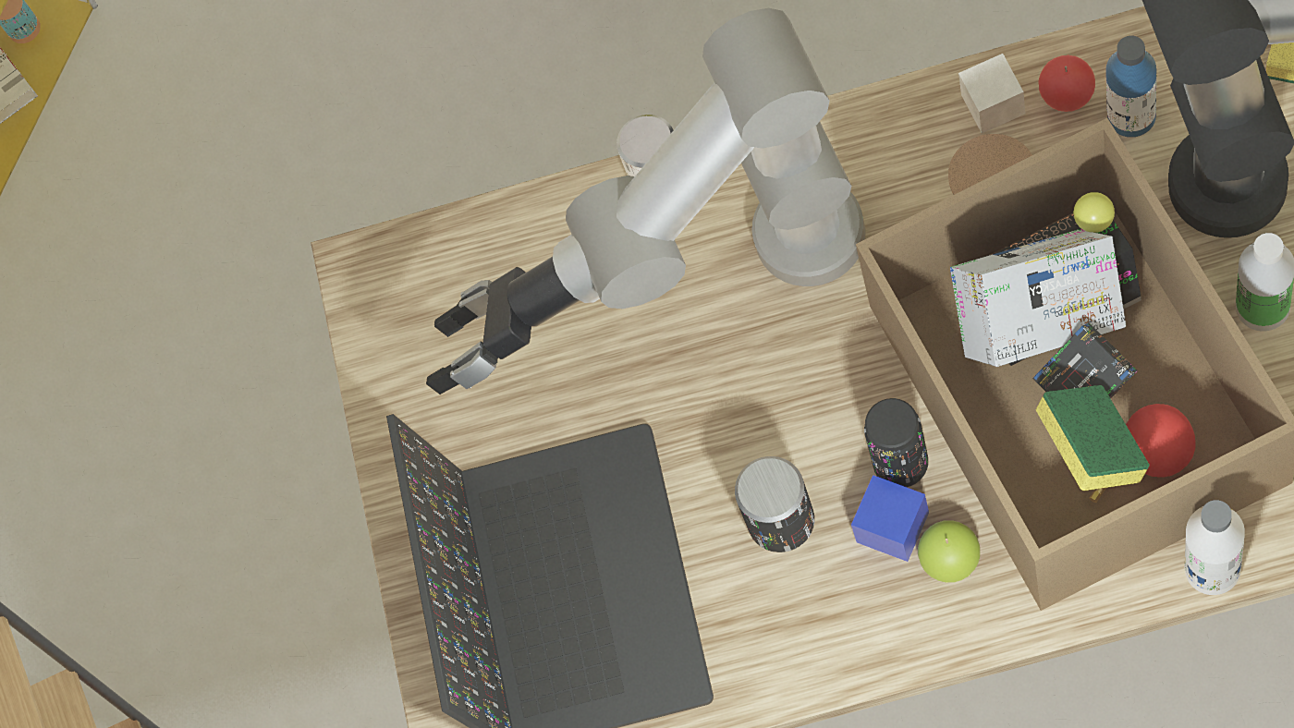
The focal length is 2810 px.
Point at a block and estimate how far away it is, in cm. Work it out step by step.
Position in the image: (992, 93)
Endpoints: (978, 64), (1006, 121)
Size in pixels = √((1006 − 978)² + (121 − 64)²) = 64 px
Real size ≈ 7.1 cm
Depth = focal length × real size / size in pixels = 2810 × 7.1 / 64 = 311.7 cm
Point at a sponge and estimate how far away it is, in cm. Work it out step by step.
Position in the image: (1092, 437)
Endpoints: (1065, 390), (1119, 484)
Size in pixels = √((1119 − 1065)² + (484 − 390)²) = 108 px
Real size ≈ 11.5 cm
Depth = focal length × real size / size in pixels = 2810 × 11.5 / 108 = 299.2 cm
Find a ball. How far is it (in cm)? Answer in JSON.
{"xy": [1093, 212], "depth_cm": 296.4}
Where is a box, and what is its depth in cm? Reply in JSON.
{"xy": [1086, 364], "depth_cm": 293.0}
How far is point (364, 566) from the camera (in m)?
4.101
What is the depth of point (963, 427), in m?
2.887
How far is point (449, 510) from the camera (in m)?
3.038
